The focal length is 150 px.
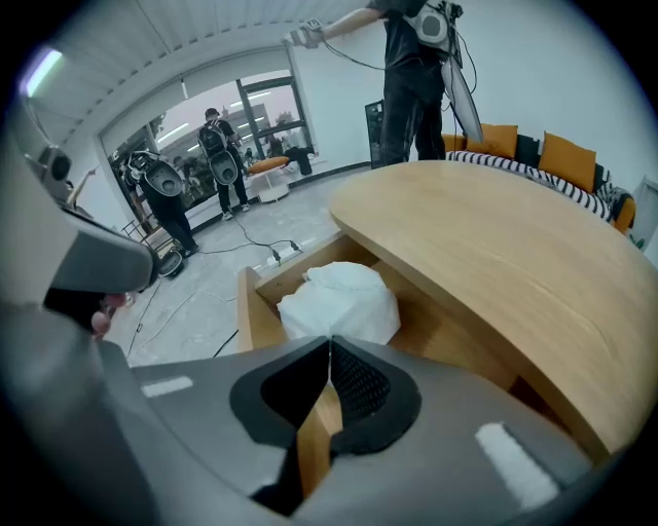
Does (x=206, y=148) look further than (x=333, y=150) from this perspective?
No

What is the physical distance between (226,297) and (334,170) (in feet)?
8.86

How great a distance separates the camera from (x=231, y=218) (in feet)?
6.62

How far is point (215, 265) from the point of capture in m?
1.09

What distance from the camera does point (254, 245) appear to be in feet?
3.83

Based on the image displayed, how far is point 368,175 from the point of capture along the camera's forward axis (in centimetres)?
31.4

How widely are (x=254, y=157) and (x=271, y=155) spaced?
0.30m

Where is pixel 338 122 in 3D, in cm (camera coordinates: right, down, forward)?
(16.6, -236.3, 217.8)

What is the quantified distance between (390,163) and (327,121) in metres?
2.36

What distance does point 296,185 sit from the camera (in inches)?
98.02

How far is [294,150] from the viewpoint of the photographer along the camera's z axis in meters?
2.23

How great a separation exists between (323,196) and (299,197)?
1.216ft

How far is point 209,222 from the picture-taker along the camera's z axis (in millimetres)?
2147

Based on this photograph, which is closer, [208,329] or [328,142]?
[208,329]

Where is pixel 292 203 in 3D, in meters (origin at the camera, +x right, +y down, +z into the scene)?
(-0.432, -0.652, 1.750)

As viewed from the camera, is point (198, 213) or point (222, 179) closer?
point (222, 179)

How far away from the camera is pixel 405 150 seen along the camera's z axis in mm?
610

